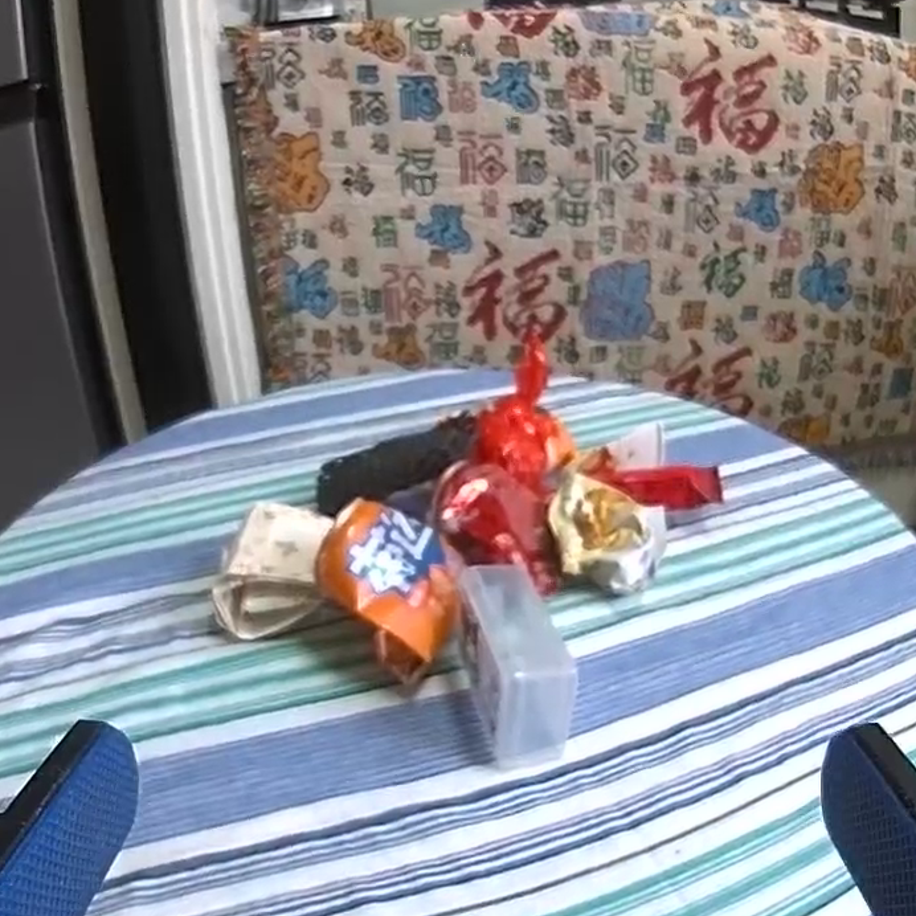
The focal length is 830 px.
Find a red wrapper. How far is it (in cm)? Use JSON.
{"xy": [493, 519], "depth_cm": 44.3}
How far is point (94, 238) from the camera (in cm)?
76.9
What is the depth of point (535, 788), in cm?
35.5
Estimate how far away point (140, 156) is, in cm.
72.8
